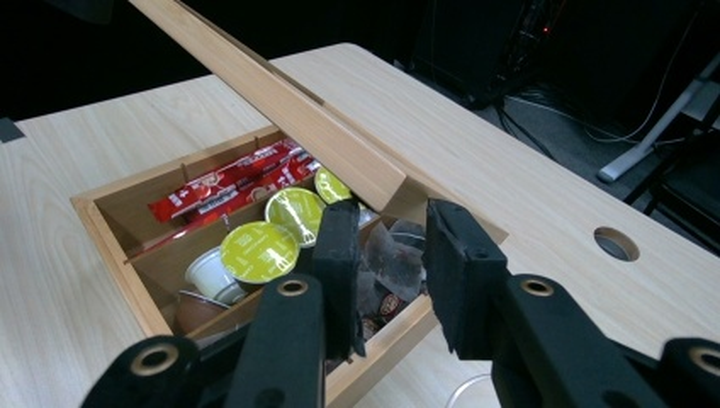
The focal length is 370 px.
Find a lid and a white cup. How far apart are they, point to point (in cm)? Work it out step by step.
Lid: pixel (258, 249), depth ≈ 24.8 cm
White cup: pixel (208, 276), depth ≈ 26.3 cm
Gap across the image ≈ 4.6 cm
Depth gap = 26.3 - 24.8 = 1.5 cm
Straight-line distance = √(gap across the image² + depth gap²) = √(4.6² + 1.5²) = 4.8 cm
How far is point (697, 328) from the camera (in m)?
0.352
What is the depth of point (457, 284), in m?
0.074
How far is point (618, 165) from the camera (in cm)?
162.9
